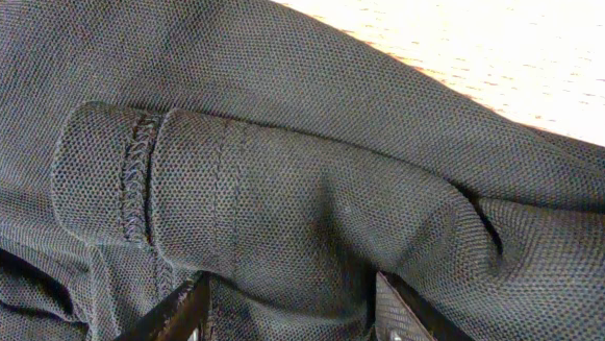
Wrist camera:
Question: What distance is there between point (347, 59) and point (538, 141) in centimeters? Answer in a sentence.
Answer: I'd say 5.3 cm.

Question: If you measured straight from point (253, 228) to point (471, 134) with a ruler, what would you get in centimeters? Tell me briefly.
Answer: ~6.2 cm

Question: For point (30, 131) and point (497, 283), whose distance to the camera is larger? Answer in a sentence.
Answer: It would be point (30, 131).

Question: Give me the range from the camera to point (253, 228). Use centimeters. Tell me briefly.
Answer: Looks like 8.8 cm.

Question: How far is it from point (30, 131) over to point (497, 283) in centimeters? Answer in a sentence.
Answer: It's about 14.2 cm.

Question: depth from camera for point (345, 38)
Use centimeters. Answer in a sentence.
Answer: It's about 9.1 cm away.

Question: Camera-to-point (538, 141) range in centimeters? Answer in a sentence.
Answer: It's 8.6 cm away.

